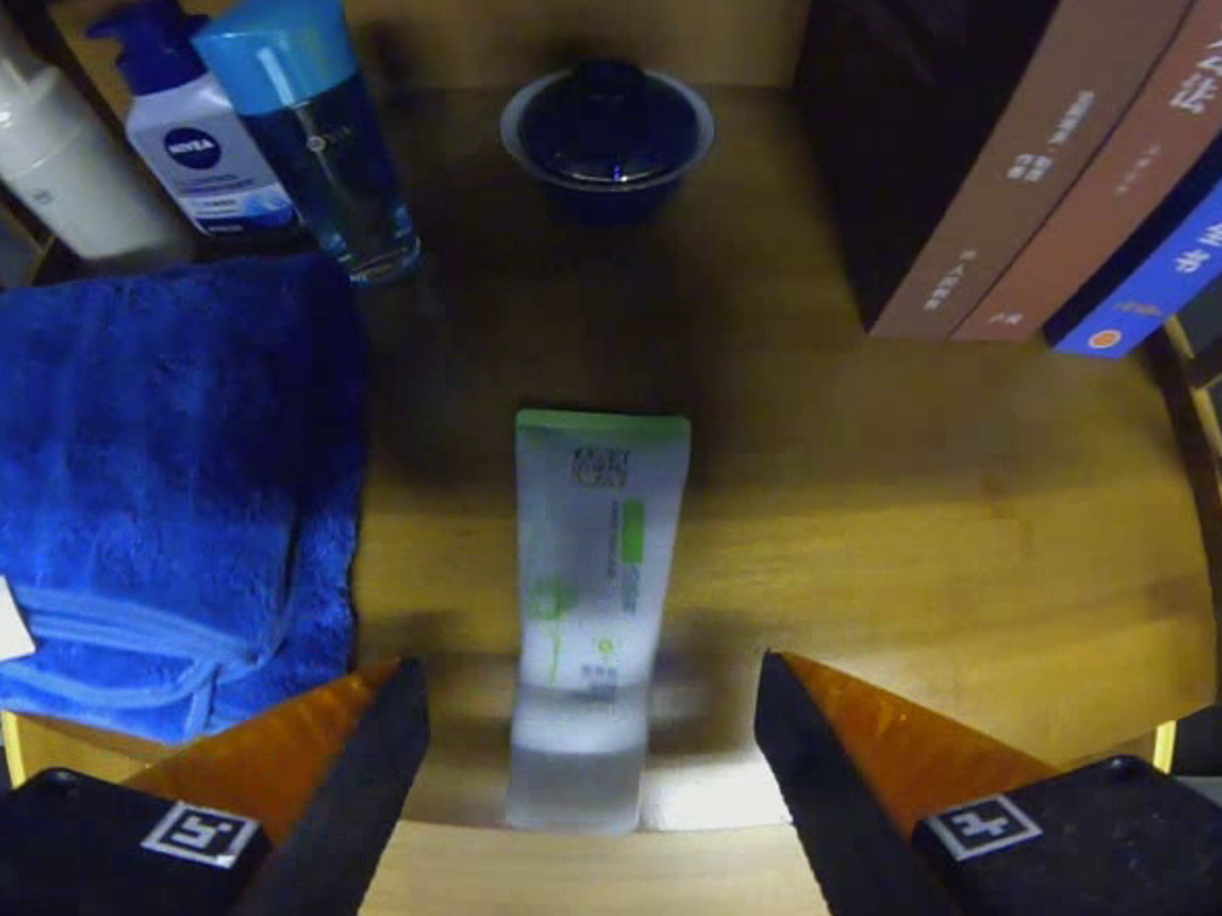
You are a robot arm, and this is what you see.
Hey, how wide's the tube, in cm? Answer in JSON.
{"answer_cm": 4.0}
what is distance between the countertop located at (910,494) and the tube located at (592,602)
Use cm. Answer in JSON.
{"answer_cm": 11.5}
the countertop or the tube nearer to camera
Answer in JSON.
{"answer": "tube"}
